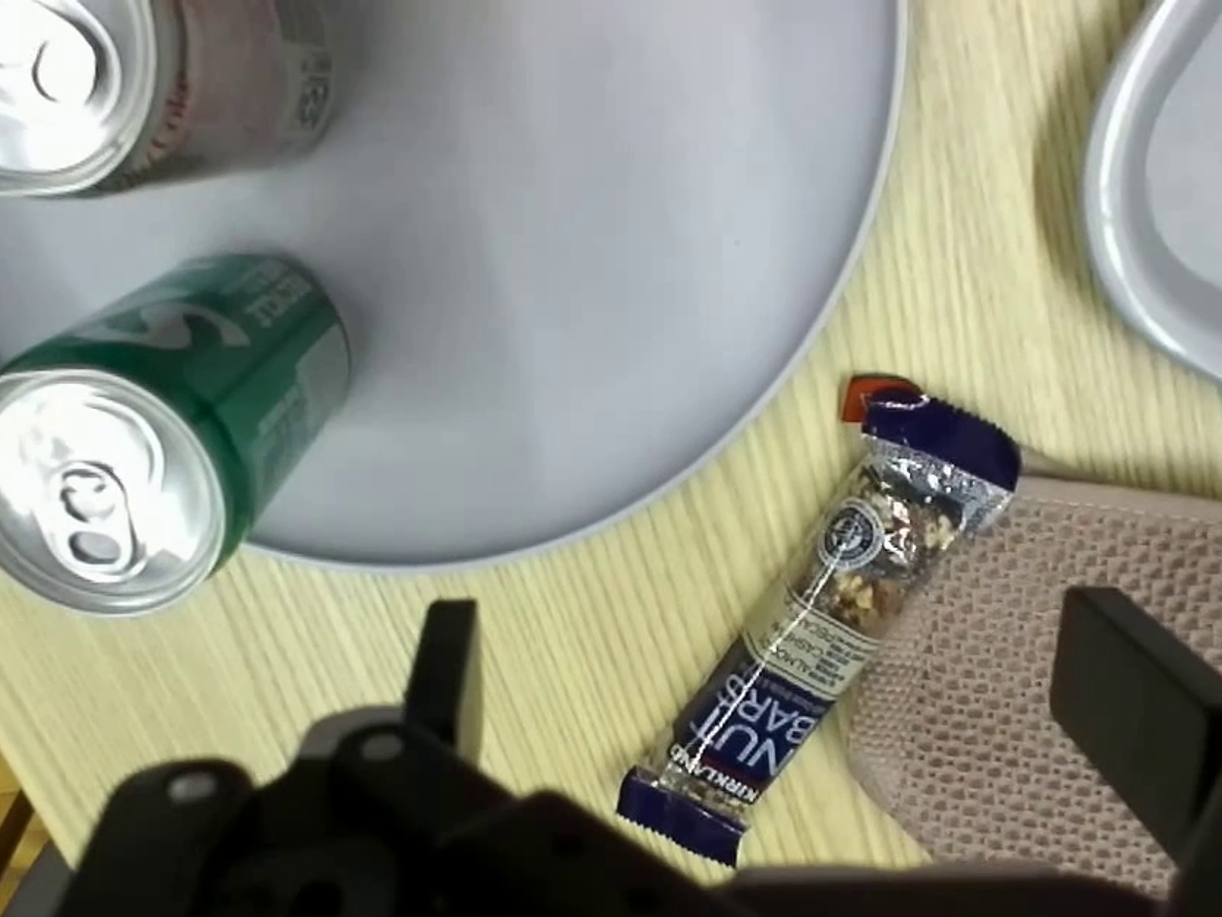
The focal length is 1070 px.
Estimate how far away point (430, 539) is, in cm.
31.2
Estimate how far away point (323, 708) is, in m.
0.349
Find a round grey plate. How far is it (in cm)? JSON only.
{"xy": [573, 293], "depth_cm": 29.1}
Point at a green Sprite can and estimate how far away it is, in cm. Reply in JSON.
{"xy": [251, 366], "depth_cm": 23.0}
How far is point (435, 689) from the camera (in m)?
0.128
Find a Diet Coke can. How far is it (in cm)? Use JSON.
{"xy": [245, 90], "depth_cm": 21.1}
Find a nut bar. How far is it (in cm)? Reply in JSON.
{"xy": [780, 687], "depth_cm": 31.3}
